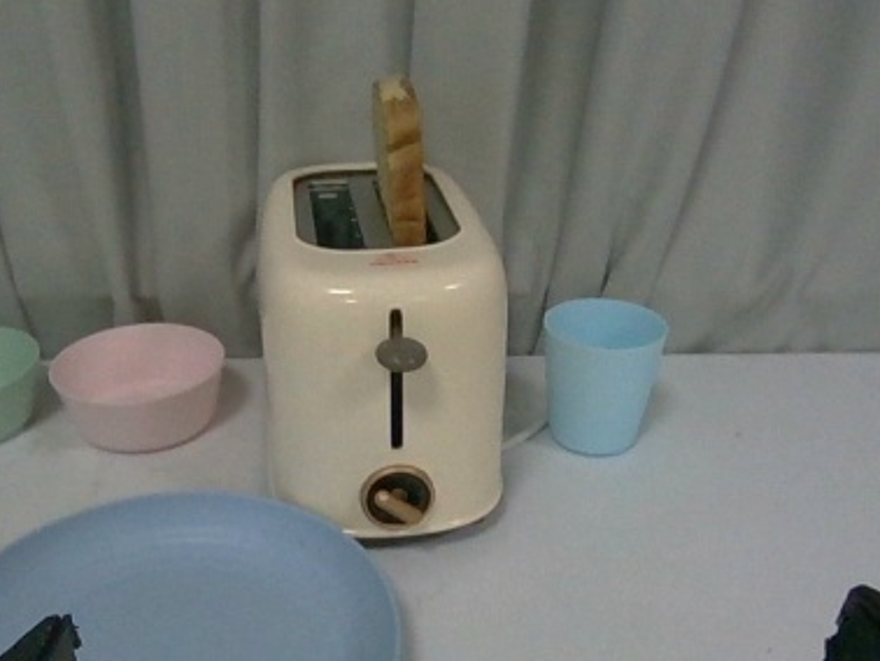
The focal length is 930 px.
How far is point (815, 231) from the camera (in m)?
0.651
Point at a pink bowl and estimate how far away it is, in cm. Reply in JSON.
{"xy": [119, 408], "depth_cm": 59.1}
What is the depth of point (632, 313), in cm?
60.5
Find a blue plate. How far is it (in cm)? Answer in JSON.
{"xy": [238, 624], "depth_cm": 47.0}
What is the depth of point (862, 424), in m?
0.628
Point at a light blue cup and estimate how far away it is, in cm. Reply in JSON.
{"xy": [590, 345], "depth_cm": 55.8}
